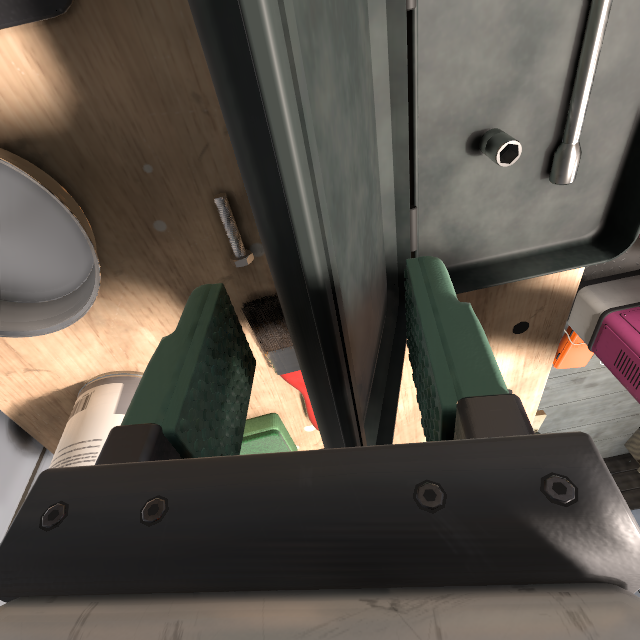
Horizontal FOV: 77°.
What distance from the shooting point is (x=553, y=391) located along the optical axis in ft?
6.933

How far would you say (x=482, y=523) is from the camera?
0.179 ft

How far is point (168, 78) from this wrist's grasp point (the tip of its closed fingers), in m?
0.212

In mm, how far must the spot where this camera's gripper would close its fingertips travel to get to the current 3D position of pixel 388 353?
184

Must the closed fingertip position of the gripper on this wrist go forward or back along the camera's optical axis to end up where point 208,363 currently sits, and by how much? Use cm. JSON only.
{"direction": "back", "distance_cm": 2.8}

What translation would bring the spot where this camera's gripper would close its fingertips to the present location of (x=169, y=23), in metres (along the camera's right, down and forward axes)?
(-0.088, -0.170, 0.100)

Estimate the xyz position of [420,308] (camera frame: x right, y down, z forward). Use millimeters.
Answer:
(25, -3, 99)

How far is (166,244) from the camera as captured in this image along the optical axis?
0.322 meters

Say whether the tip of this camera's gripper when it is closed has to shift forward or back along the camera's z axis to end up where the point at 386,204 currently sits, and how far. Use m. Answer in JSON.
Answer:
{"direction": "forward", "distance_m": 0.148}

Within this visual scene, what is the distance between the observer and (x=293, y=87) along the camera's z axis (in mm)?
72

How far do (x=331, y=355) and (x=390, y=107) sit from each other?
0.193 metres

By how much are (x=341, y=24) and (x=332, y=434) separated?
16.4cm

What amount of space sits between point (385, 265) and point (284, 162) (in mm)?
241

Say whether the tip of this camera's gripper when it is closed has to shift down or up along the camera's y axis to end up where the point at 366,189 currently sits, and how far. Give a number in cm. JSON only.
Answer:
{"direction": "up", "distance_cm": 7.2}

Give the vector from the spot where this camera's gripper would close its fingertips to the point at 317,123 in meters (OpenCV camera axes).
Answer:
(-0.002, -0.067, 0.007)

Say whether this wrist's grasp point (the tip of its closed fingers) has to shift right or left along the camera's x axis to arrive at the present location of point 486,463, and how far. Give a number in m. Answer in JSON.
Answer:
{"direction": "right", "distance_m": 0.025}

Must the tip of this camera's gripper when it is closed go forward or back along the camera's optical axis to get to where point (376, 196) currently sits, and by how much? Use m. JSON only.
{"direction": "forward", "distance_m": 0.126}

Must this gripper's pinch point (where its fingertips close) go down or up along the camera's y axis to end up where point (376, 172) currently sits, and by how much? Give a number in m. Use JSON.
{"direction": "up", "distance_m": 0.092}

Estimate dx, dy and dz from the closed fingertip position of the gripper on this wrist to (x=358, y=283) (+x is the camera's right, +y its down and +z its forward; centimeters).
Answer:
(2.0, -1.9, 8.6)

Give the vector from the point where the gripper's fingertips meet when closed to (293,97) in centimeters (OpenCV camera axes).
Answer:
(-0.5, -3.9, -5.9)
